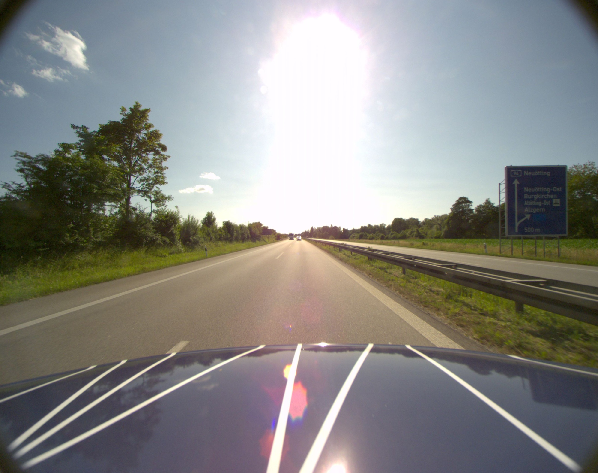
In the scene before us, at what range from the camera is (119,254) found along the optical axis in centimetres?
1356

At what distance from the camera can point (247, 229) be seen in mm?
47525

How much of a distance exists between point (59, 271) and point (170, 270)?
15.0ft

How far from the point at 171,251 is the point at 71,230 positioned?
742cm

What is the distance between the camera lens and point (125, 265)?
1287cm

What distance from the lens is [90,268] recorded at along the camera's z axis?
11.4 meters

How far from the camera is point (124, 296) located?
6.66 metres

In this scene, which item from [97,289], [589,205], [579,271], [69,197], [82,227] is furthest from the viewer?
[589,205]

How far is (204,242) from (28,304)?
68.8 ft

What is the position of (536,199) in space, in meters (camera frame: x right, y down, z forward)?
(19.32, -3.20, 17.15)

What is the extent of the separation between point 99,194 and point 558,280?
21390 mm

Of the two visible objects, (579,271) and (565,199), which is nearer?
(579,271)

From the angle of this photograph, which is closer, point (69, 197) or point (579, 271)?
point (579, 271)

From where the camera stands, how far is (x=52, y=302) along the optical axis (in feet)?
20.6

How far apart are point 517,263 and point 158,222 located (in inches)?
1085

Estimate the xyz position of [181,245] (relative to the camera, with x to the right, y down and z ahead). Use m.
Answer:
(-11.70, 0.67, 20.77)

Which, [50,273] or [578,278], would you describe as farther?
[50,273]

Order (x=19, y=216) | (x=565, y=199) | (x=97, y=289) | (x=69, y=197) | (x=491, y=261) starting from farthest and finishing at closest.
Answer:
(x=565, y=199) → (x=491, y=261) → (x=69, y=197) → (x=19, y=216) → (x=97, y=289)

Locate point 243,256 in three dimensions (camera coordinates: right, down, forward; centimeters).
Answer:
(-512, 161, 1909)

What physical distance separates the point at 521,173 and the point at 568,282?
14.5 meters

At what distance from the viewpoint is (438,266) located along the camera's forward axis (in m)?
10.9

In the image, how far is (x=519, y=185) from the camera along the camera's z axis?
56.3 ft

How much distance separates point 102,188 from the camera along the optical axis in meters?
12.4
